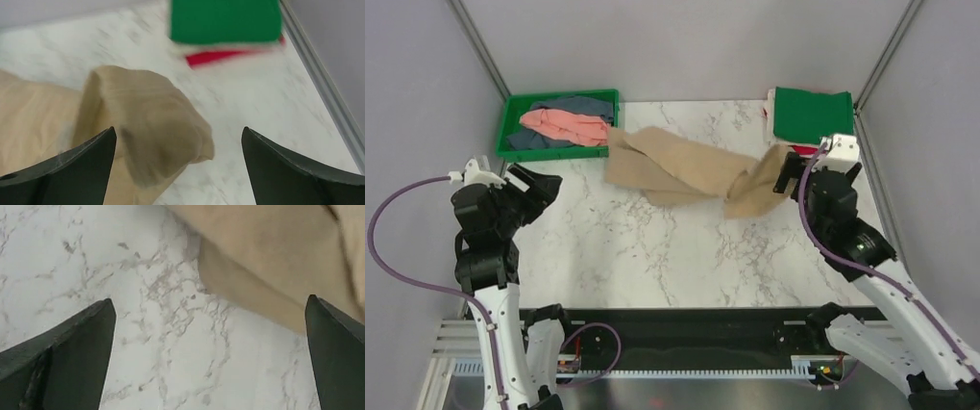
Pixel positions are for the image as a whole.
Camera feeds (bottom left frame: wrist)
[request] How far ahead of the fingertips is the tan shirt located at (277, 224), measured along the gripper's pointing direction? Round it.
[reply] About 0.19 m.
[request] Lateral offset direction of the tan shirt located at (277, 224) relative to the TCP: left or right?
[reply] Right.
